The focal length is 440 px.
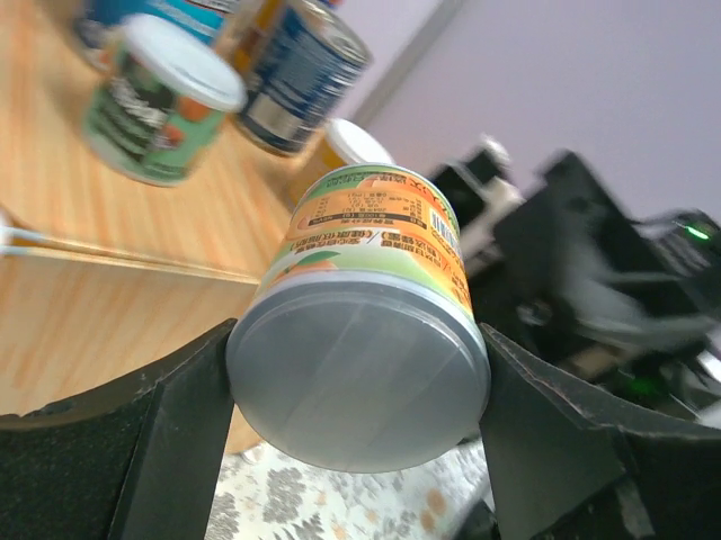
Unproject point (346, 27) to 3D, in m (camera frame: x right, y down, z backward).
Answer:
(-0.016, -0.226, -0.394)

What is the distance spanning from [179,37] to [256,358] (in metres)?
0.214

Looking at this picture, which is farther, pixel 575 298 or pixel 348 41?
pixel 348 41

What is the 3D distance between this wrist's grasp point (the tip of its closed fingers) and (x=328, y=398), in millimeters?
34

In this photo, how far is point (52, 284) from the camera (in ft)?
0.638

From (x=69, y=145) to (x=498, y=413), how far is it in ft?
0.816

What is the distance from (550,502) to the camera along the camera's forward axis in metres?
0.081

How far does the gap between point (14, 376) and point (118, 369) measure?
5.1cm

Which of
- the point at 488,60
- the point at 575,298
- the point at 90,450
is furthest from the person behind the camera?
the point at 488,60

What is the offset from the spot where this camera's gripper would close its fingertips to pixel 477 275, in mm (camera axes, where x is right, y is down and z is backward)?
(69, -19, -104)

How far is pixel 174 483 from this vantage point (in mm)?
96

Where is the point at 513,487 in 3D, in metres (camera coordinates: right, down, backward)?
(0.035, 0.050, -0.102)

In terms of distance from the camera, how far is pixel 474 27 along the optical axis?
832 mm

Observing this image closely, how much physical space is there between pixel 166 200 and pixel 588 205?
226mm

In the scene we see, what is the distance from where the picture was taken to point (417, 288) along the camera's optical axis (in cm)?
10.4

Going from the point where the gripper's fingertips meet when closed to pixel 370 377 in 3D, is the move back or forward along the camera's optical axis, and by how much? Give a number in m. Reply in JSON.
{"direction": "back", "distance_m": 0.035}

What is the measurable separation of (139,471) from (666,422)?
0.300 feet

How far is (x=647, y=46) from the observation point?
688mm

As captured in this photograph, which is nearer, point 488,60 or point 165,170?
point 165,170

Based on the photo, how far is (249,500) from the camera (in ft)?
1.586

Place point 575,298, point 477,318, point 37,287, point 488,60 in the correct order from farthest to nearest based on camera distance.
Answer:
point 488,60
point 477,318
point 37,287
point 575,298

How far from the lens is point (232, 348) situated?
0.386ft

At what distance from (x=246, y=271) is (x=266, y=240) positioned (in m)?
0.050

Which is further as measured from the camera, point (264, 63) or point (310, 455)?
point (264, 63)

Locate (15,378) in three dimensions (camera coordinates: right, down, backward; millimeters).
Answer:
(-193, 57, -239)

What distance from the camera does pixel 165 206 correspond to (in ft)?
0.825

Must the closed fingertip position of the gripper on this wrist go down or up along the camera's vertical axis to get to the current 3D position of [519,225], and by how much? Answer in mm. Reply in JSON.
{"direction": "up", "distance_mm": 43}
